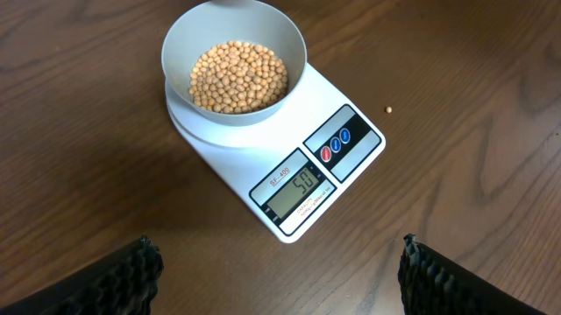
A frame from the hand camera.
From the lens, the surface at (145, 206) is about 27.2 cm away.
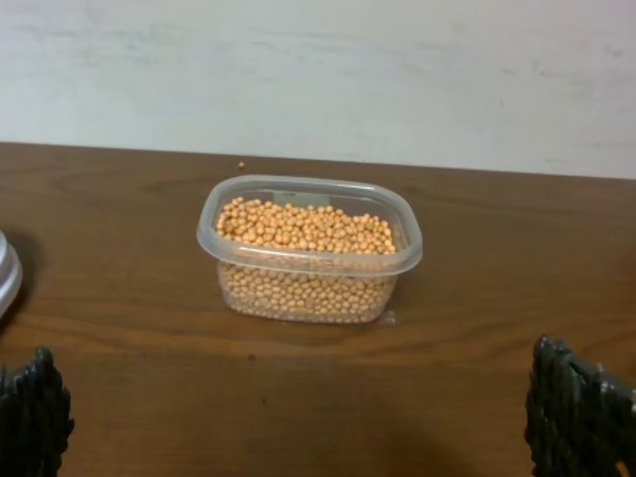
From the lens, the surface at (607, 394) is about 7.5 cm away.
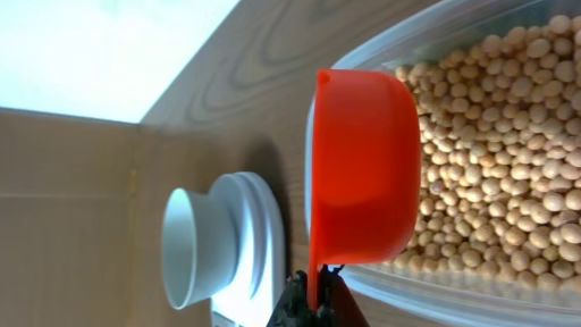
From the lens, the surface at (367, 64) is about 17.7 cm away.
